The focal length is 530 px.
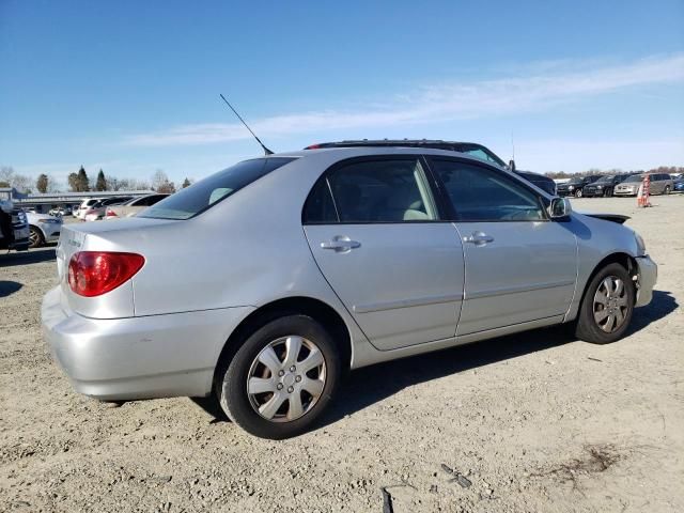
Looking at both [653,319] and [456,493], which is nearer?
[456,493]

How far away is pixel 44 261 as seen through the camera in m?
11.4

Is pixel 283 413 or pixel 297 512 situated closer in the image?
pixel 297 512

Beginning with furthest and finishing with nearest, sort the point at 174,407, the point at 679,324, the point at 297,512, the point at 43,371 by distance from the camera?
the point at 679,324, the point at 43,371, the point at 174,407, the point at 297,512

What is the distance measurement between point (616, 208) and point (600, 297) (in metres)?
19.7

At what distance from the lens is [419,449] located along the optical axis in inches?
109

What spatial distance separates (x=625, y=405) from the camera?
3.23 m

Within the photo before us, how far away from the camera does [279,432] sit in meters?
2.88

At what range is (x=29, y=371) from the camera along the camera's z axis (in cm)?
398

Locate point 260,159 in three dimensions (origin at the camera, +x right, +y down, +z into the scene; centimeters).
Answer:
(-54, -64, 353)

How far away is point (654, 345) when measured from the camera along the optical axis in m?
4.32

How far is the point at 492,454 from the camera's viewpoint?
106 inches

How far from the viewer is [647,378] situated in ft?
11.9

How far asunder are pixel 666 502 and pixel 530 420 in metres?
0.83

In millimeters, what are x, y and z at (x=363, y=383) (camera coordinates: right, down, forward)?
(153, 884, 3713)

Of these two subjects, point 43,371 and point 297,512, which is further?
point 43,371

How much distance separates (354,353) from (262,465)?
826 millimetres

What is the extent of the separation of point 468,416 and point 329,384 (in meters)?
0.85

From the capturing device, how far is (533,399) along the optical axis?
3.34 m

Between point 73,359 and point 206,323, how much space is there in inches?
24.8

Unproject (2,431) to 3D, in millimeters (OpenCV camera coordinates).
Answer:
(-1931, 995, 3027)

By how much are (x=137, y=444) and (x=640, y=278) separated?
164 inches

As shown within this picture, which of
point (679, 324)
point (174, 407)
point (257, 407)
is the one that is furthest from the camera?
point (679, 324)
